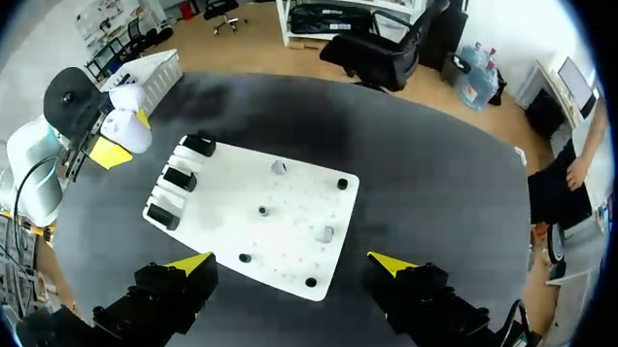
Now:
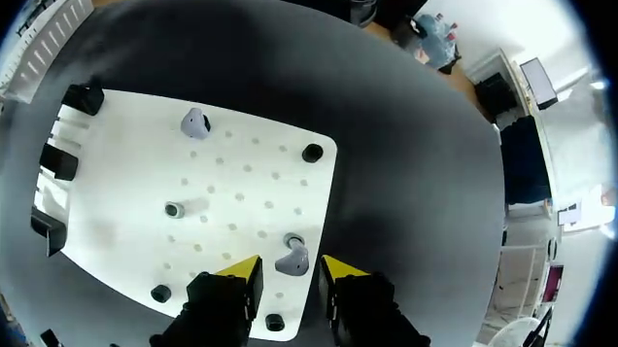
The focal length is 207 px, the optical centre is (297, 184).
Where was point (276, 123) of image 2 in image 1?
[323, 168]
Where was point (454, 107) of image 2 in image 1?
[466, 141]
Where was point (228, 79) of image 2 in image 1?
[296, 141]
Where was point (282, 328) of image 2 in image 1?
[314, 286]
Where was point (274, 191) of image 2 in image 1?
[320, 205]
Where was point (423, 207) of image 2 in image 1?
[427, 221]
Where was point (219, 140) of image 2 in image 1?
[291, 177]
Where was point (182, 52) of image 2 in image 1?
[265, 122]
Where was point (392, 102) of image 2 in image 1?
[403, 148]
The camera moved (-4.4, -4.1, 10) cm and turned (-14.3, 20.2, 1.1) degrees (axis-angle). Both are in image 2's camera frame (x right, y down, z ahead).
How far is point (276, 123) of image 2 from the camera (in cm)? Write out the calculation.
Same point in image 1: (323, 168)
Lens distortion: small
Corrected for the turn = (323, 168) rotated by (14.3, -20.2, -1.1) degrees = (247, 113)
Parallax in x = 247 - 276 = -29 px
Pixels from centre = 247 - 297 = -50 px
Depth = (focal length * move right - pixels from centre * move ahead) / parallax = (207 * (-4.4) - (-50) * 10) / (-29) = (-910.8 - (-500)) / (-29) = -410.8 / (-29) = 14.2 cm
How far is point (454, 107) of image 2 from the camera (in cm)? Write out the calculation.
Same point in image 1: (466, 141)
Lens distortion: too large to triangulate
Estimated depth: about 22.5 cm
